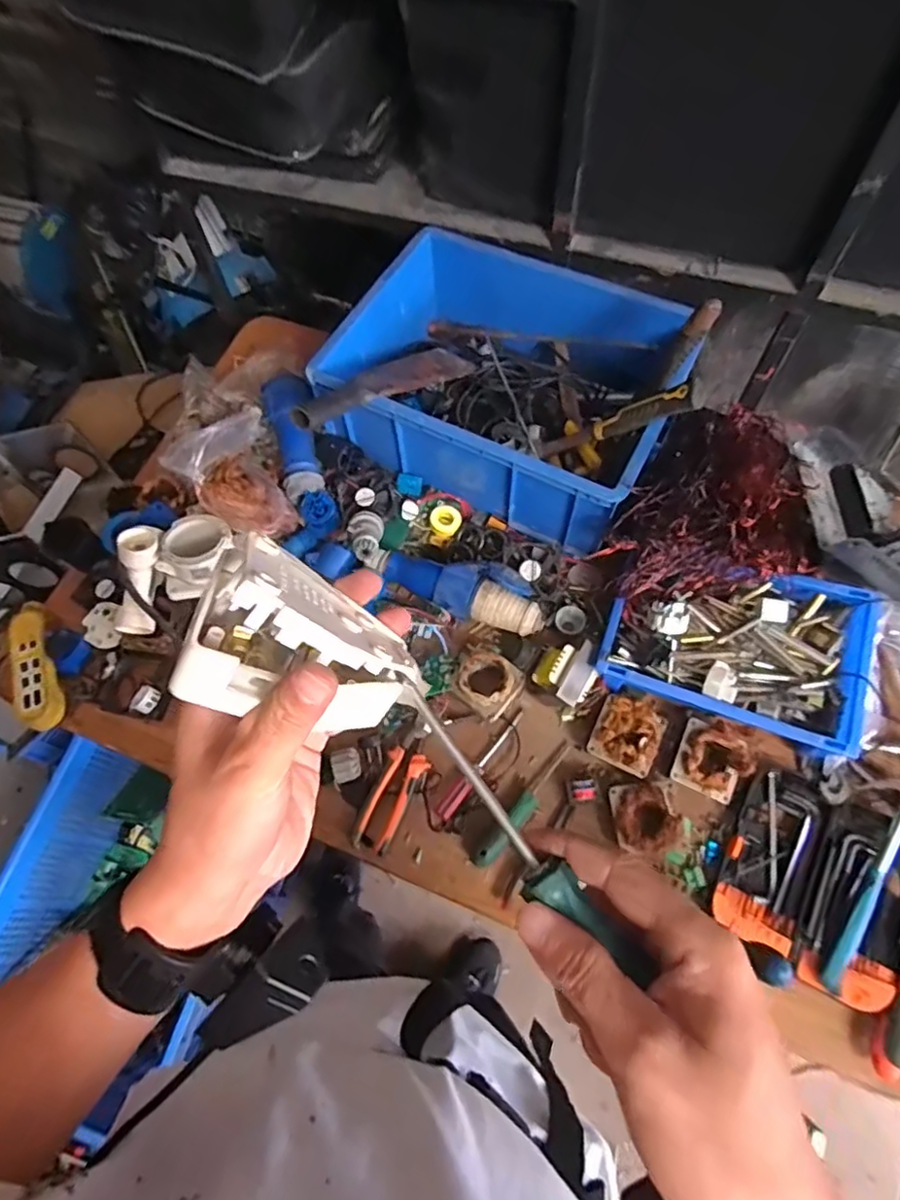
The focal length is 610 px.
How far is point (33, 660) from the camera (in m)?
0.861
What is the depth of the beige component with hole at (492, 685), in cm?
83.1
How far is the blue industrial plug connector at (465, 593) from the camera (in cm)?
86.4
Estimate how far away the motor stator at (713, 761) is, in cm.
77.8
